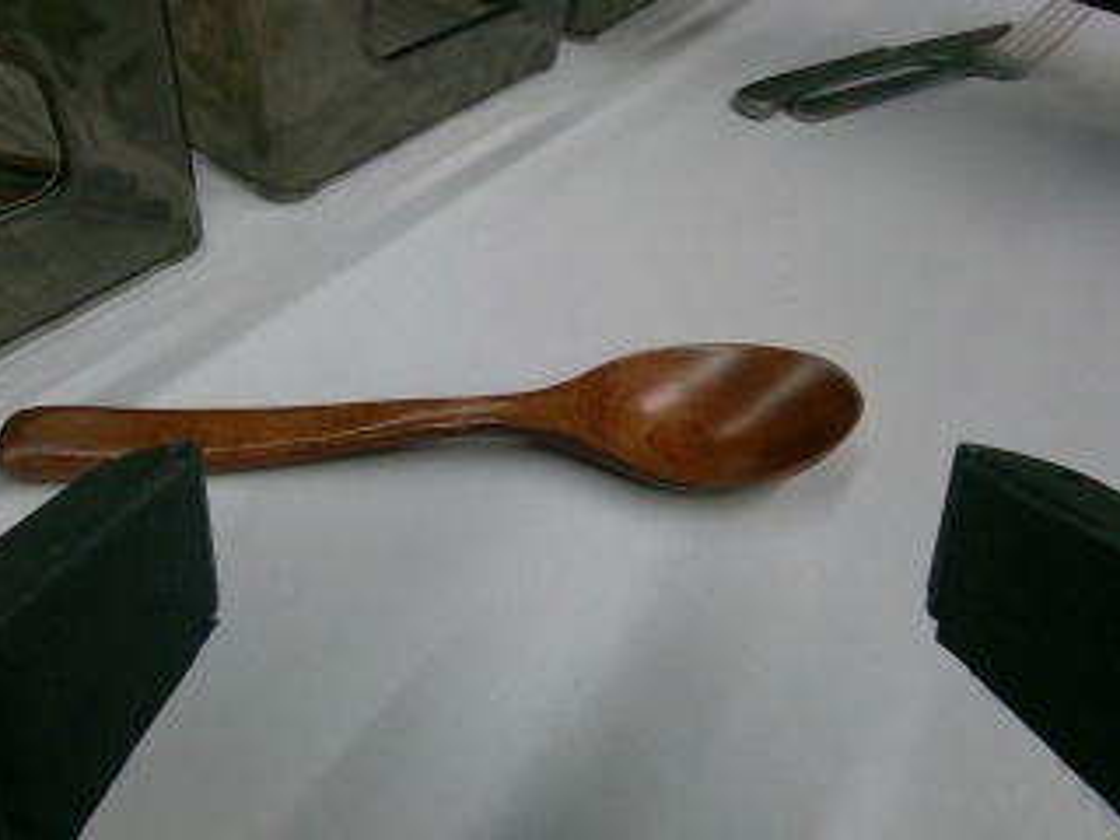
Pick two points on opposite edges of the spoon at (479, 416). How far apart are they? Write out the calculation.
Real span ≈ 18.0 cm
Edges: (15, 416), (859, 416)
Span in the image = 859 - 15 = 844 px
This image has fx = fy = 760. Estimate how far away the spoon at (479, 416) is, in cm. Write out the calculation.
Depth = focal length · real span / span in the image = 760 · 18.0 / 844 = 16.2 cm
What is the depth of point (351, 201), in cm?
22.7
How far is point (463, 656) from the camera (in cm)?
14.2
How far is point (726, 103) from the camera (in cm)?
30.3
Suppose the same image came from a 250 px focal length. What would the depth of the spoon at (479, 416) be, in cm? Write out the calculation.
Depth = focal length · real span / span in the image = 250 · 18.0 / 844 = 5.3 cm
